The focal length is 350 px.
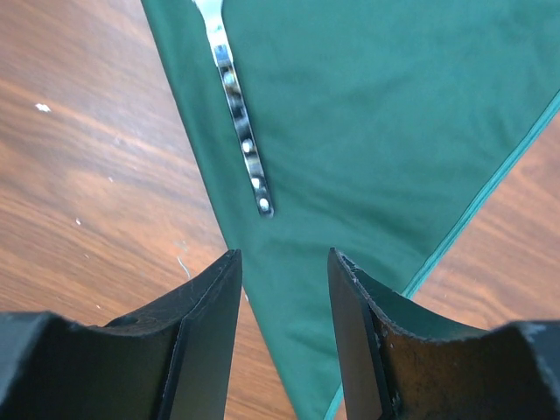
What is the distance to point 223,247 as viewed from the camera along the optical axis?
0.28 metres

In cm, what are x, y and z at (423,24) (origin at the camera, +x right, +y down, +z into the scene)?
(9.4, -13.1, 23.4)

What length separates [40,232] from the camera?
276mm

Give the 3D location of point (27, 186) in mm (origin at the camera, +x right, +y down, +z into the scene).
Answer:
(-202, -22, 264)

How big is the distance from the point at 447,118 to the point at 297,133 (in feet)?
0.37

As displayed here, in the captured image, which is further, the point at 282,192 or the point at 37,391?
the point at 282,192

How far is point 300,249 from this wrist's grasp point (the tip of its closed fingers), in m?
0.14

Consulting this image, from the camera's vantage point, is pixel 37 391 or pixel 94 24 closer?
pixel 37 391

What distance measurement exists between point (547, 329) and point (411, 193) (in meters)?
0.25

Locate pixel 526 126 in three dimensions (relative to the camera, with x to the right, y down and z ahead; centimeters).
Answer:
(18.0, -6.7, 25.6)

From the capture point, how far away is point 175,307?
84 mm

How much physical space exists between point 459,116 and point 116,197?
0.27m

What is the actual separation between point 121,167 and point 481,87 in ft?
0.90

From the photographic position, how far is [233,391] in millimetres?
331

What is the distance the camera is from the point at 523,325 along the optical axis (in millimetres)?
33

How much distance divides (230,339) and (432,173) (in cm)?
21.1

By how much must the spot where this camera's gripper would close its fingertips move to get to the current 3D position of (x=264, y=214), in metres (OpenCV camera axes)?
(-0.016, -0.018, 0.119)

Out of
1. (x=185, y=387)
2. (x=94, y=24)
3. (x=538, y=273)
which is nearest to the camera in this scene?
(x=185, y=387)

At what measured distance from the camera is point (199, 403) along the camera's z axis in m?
0.08

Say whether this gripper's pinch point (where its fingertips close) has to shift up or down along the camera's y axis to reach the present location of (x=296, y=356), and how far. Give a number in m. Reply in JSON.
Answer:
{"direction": "down", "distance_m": 0.112}

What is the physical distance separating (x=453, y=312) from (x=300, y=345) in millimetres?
141

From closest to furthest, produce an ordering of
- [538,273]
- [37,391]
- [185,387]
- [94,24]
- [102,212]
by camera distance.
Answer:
[37,391]
[185,387]
[94,24]
[102,212]
[538,273]

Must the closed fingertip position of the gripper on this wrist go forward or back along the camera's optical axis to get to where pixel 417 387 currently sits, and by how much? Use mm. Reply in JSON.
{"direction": "back", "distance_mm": 94}

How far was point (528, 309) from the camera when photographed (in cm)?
30.8

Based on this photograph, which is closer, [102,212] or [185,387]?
[185,387]

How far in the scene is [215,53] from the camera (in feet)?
0.77

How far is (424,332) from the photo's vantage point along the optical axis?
6.3 centimetres
